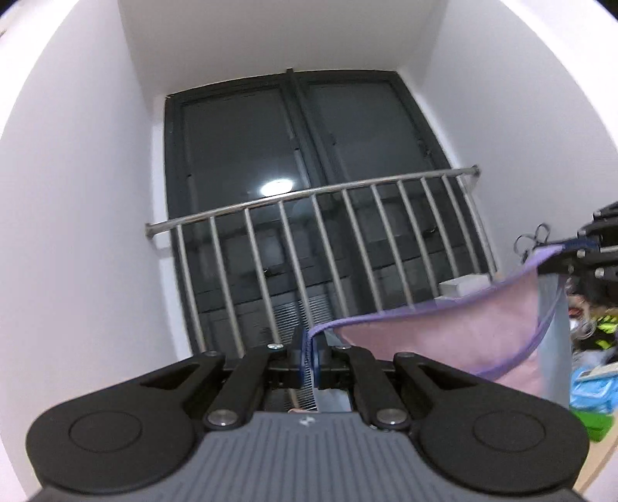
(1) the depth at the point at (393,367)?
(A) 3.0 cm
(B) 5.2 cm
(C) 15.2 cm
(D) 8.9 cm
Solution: D
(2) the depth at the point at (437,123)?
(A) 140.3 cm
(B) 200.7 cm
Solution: A
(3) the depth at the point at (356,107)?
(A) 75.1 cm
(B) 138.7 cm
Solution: B
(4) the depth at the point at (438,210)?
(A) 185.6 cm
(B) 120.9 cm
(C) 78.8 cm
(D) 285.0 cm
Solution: B
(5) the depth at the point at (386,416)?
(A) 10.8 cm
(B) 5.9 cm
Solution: B
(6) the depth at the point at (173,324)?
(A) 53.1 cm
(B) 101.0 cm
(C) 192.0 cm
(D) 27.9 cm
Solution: B
